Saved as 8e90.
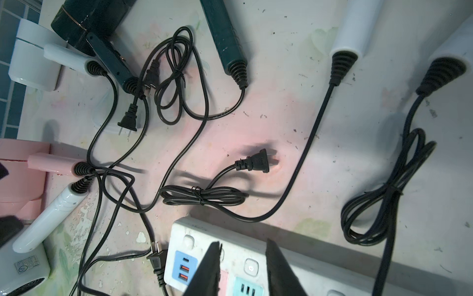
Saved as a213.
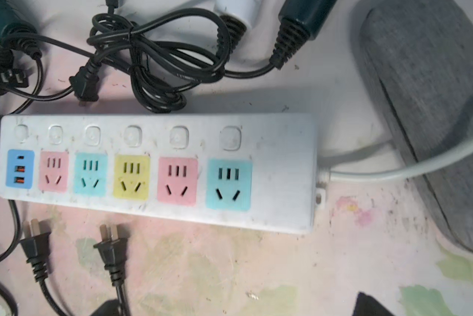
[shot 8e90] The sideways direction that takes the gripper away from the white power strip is left.
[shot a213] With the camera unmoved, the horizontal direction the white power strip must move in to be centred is right.
